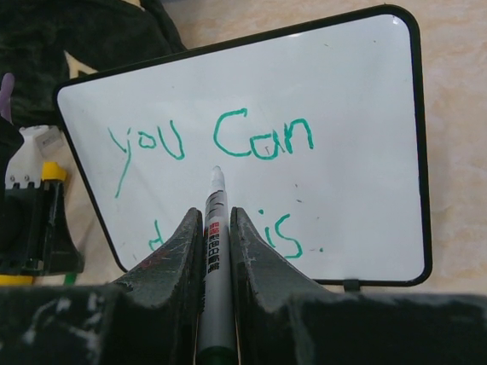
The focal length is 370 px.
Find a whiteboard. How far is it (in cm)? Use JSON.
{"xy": [367, 102], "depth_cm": 24.5}
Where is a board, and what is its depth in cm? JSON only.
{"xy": [243, 77], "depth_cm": 26.5}
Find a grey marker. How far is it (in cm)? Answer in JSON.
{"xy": [215, 243], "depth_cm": 10.8}
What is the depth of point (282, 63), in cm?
25.2
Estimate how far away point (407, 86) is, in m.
0.234
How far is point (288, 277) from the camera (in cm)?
7.9
